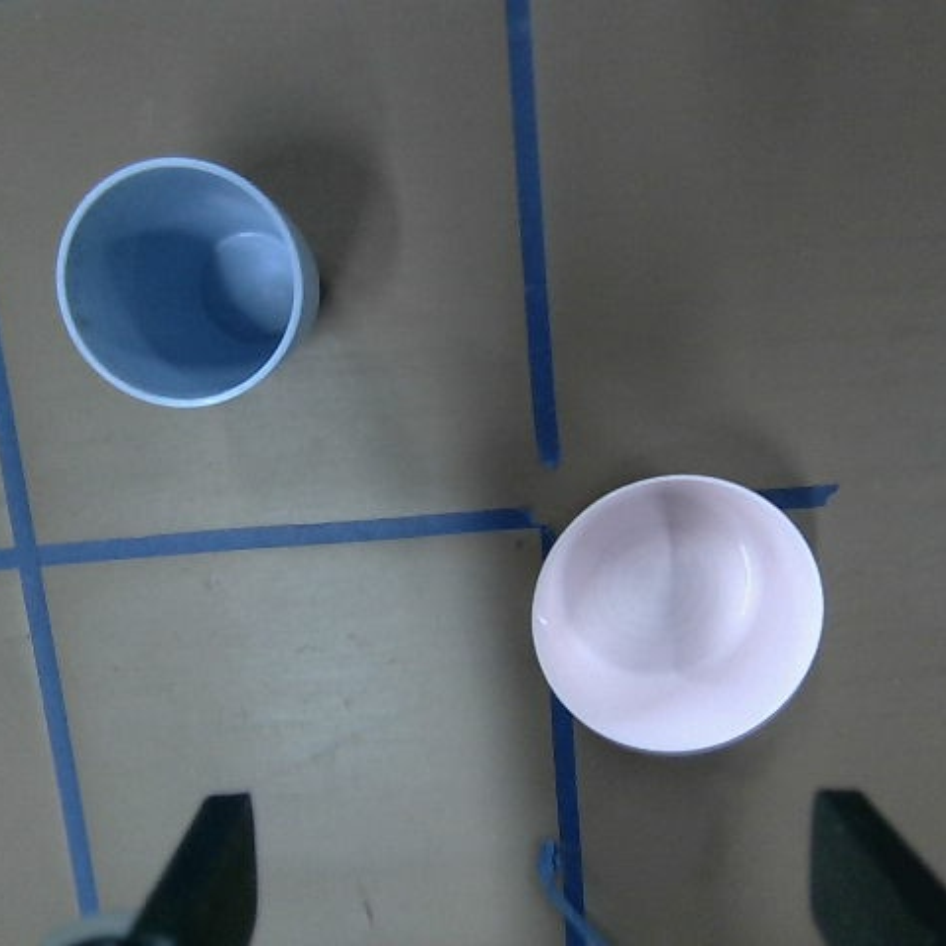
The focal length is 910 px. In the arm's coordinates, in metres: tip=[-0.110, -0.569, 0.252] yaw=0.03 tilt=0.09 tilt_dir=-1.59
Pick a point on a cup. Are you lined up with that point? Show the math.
Cup: pixel (188, 276)
Spot straight below the gripper: (496, 496)
Error right in the image ~ -0.129 m
Error up in the image ~ 0.098 m
Image right, in the arm's axes = (cos(yaw), sin(yaw)) = (cos(0.03), sin(0.03)) = (1.000, 0.030)
Image up, in the arm's axes = (-sin(yaw), cos(yaw)) = (-0.030, 1.000)
Move = error right * image right + error up * image up = -0.129 * (1.000, 0.030) + 0.098 * (-0.030, 1.000) = (-0.132, 0.094) m
Target = tip + move = (-0.110, -0.569) + (-0.132, 0.094) = (-0.242, -0.475) m
Length of the move = sqrt((-0.132)**2 + 0.094**2) = 0.162 m
Lined up (within 0.02 m)? 0.162 >= 0.02, so no
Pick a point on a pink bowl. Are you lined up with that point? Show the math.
Pink bowl: pixel (678, 609)
Spot straight below the gripper: (496, 496)
Error right in the image ~ 0.083 m
Error up in the image ~ -0.054 m
Image right, in the arm's axes = (cos(yaw), sin(yaw)) = (cos(0.03), sin(0.03)) = (1.000, 0.030)
Image up, in the arm's axes = (-sin(yaw), cos(yaw)) = (-0.030, 1.000)
Move = error right * image right + error up * image up = 0.083 * (1.000, 0.030) + (-0.054) * (-0.030, 1.000) = (0.085, -0.052) m
Target = tip + move = (-0.110, -0.569) + (0.085, -0.052) = (-0.025, -0.621) m
Length of the move = sqrt(0.085**2 + (-0.052)**2) = 0.100 m
Lined up (within 0.02 m)? 0.100 >= 0.02, so no
